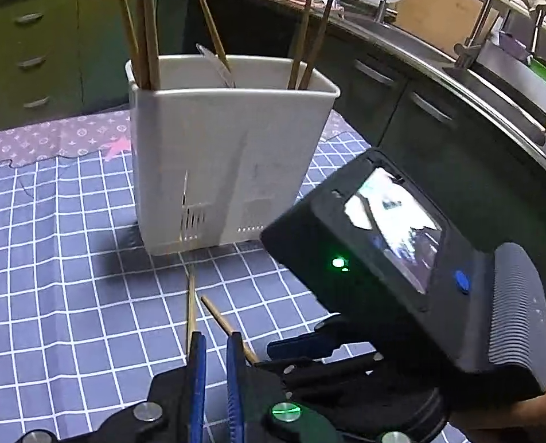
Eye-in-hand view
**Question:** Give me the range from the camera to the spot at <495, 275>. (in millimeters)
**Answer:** 136 millimeters

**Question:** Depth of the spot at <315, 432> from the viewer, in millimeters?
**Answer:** 69 millimeters

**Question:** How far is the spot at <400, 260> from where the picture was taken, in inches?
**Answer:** 4.5 inches

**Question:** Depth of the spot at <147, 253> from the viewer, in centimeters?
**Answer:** 29.6 centimeters

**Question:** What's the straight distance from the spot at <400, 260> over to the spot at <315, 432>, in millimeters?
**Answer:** 66 millimeters

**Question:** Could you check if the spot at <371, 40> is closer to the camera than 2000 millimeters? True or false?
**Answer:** True

